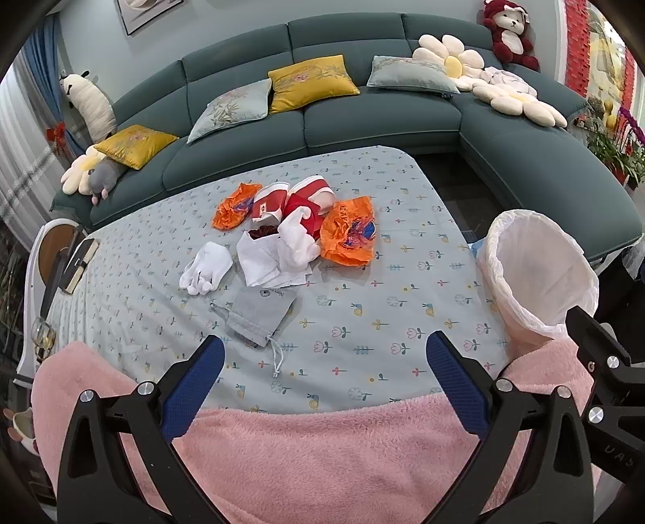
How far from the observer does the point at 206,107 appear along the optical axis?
3.870ft

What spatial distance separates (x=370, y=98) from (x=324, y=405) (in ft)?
3.65

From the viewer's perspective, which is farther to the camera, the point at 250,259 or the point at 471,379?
the point at 250,259

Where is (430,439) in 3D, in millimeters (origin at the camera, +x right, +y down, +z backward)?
(113, 186, -195)

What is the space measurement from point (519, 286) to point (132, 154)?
1.70 metres

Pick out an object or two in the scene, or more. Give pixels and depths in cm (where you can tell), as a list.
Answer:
- table [403, 282]: 33.9 cm
- grey drawstring pouch [262, 312]: 32.9 cm
- white liner [540, 270]
- teal sofa [363, 121]: 87.0 cm
- book [79, 264]

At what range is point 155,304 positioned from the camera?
1.285 feet

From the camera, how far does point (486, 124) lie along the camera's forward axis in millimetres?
713

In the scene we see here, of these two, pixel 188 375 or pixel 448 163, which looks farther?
pixel 448 163

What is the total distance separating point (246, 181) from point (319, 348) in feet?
1.51

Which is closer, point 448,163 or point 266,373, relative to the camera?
point 266,373

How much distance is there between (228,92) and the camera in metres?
1.03

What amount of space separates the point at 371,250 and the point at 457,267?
136mm

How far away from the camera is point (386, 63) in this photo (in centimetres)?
92.1

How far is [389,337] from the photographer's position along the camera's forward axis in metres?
0.30

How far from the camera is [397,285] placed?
0.34 m

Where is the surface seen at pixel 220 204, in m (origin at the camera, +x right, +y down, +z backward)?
(-0.227, -0.127, -0.505)

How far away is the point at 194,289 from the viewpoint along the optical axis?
0.39 meters
